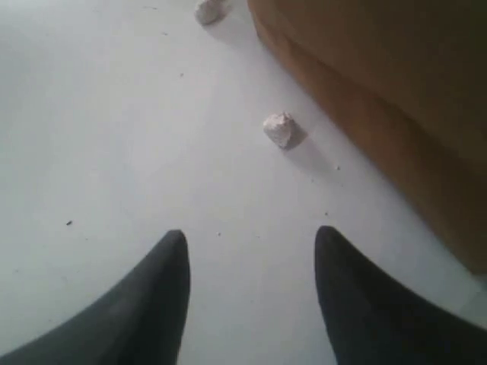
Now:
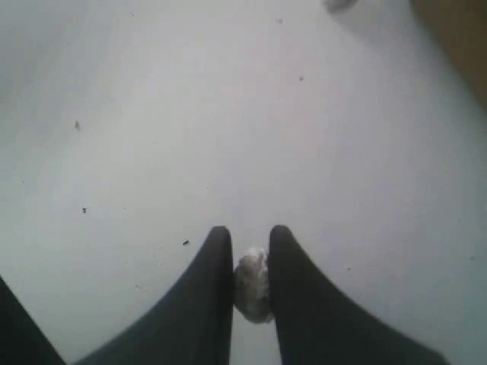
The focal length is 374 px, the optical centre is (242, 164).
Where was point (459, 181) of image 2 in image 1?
[302, 144]
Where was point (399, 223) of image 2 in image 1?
[255, 183]
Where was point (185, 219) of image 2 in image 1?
[66, 193]
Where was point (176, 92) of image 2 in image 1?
[69, 85]
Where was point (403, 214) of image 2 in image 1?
[258, 175]
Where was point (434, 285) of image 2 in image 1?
[285, 235]
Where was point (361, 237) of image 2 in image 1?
[223, 197]
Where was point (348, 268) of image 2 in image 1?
[213, 226]
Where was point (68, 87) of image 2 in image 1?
out of view
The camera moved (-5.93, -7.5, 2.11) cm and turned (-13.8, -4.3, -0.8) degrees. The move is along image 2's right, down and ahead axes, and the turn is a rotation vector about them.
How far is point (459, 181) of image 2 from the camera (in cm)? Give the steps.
Same point in image 1: (302, 144)
Lens distortion: small
Corrected for the turn = (302, 144) rotated by (13.8, 4.3, 0.8) degrees = (336, 51)
Disparity in y = 51 - 181 = -130 px
Pixels from centre = 51 - 164 = -113 px
Depth = (focal length · move down - pixels from centre · move ahead) / disparity = (374 · (-7.5) - (-113) · 2.11) / (-130) = (-2805 - (-238.43)) / (-130) = -2566.57 / (-130) = 19.7 cm
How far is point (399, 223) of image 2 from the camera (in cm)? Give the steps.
Same point in image 1: (255, 183)
Lens distortion: small
Corrected for the turn = (255, 183) rotated by (13.8, 4.3, 0.8) degrees = (284, 92)
Disparity in y = 92 - 223 = -131 px
Pixels from centre = 92 - 164 = -72 px
Depth = (focal length · move down - pixels from centre · move ahead) / disparity = (374 · (-7.5) - (-72) · 2.11) / (-131) = (-2805 - (-151.92)) / (-131) = -2653.08 / (-131) = 20.3 cm
